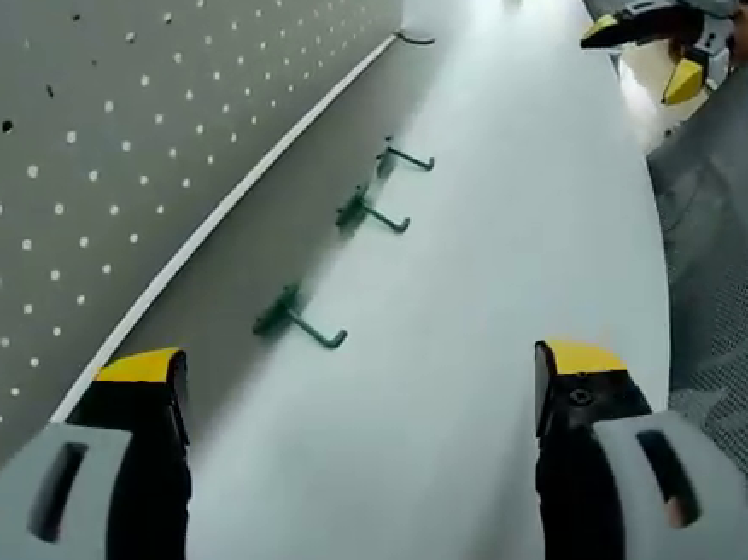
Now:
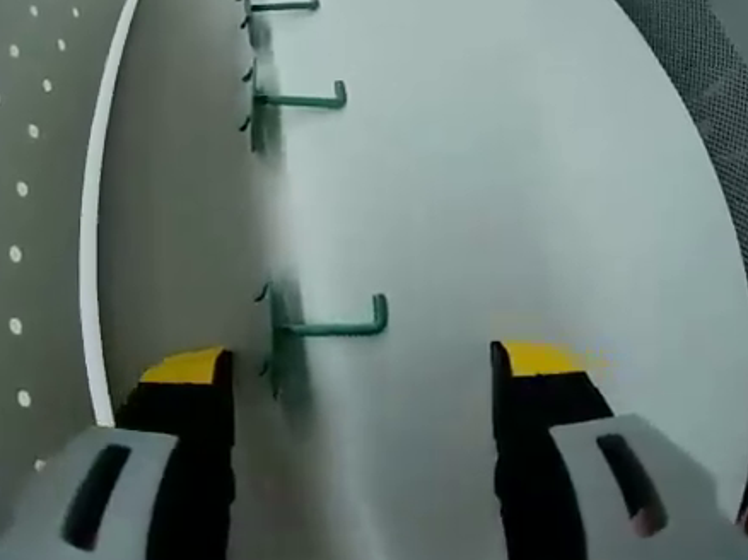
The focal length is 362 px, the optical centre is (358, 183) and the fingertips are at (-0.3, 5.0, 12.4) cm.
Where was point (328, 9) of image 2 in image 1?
[437, 173]
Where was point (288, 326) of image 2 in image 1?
[290, 310]
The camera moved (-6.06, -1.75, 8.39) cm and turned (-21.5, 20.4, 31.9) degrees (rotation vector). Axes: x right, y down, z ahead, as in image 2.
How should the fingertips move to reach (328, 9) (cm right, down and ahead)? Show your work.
Match in image 1: (437, 173)
Lens distortion: significant, but it mostly cancels in the depth
Corrected for the turn = (437, 173) rotated by (21.5, -20.4, -31.9) degrees = (254, 27)
Disparity in x = 254 − 328 = -74 px
Pixels from centre = 254 − 358 = -104 px
Depth = (focal length × move right − pixels from centre × move ahead) / disparity = (362 × (-6.06) − (-104) × 8.39) / (-74) = (-2193.72 − (-872.56)) / (-74) = -1321.16 / (-74) = 17.9 cm
Right of the camera ≈ -1.6 cm
Down from the camera ≈ -9.4 cm
From the fingertips = (right, down, depth) − fingertips = (-1.6, -9.4, 17.9) − (-0.3, 5.0, 12.4) = (-1.3, -14.4, 5.5) cm
Between the fingers? no
